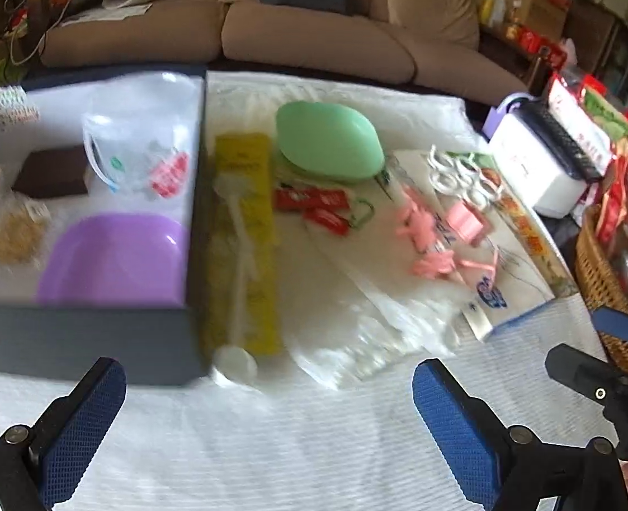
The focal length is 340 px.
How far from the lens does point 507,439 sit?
67 mm

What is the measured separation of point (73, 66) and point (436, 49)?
1.277m

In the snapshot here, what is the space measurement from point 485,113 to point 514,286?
3.783ft

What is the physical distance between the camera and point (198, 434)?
203 millimetres

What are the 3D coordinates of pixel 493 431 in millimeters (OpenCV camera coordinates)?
(47, 43, 71)

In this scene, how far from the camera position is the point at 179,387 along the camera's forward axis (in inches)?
8.45

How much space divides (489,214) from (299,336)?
295mm

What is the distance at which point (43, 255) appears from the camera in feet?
0.828

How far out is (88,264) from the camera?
25.3 cm

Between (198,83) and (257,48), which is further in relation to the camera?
(257,48)

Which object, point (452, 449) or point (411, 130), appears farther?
point (411, 130)

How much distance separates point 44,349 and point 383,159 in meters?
0.383

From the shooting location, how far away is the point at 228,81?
500 millimetres

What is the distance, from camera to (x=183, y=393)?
0.715 feet

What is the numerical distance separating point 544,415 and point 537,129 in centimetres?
42.3

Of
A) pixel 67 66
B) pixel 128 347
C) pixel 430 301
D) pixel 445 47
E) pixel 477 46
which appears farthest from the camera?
pixel 477 46

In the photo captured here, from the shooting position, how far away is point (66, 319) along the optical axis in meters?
0.127

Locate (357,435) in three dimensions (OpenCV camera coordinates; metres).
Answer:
(0.035, 0.130, 0.228)

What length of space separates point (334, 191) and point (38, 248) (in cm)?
31.5

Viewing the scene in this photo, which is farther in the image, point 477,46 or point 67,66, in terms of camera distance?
point 477,46

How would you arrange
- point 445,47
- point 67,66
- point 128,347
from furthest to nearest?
point 445,47 > point 67,66 > point 128,347

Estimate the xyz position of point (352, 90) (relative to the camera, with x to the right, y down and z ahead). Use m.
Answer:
(0.075, -0.292, 0.567)

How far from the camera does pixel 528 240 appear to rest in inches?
16.13
